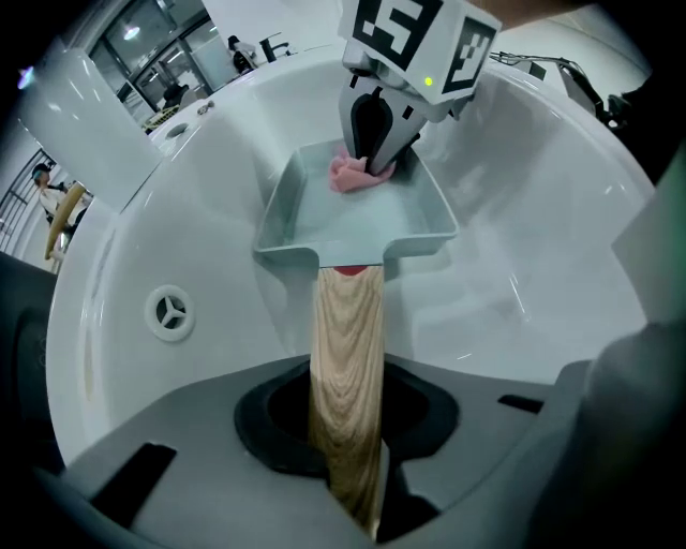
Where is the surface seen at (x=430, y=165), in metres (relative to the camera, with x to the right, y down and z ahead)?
(0.130, -0.162, 0.199)

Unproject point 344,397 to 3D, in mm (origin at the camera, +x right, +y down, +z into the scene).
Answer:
(0, 61, 67)

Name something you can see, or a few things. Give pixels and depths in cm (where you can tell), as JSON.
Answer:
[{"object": "pink mesh scrubber", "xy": [351, 175]}, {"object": "square pale-green pan", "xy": [353, 227], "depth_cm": 15.7}, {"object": "round overflow fitting", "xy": [169, 314]}]

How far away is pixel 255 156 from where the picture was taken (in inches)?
5.99

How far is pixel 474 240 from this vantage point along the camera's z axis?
6.06 inches

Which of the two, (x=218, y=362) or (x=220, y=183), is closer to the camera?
(x=218, y=362)

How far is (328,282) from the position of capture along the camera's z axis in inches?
3.90

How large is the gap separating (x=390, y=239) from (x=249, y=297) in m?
0.11

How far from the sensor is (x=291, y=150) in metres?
0.21

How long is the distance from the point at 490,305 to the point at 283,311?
0.21 metres

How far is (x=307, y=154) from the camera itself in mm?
210

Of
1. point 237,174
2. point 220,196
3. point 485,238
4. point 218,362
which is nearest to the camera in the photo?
point 218,362

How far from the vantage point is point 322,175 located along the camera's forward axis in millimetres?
214

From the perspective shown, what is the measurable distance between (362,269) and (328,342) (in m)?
0.05

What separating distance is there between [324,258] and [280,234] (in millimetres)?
80

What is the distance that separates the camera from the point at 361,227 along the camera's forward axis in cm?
15.4

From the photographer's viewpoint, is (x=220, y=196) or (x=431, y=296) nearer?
(x=220, y=196)

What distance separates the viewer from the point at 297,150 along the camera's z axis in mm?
206
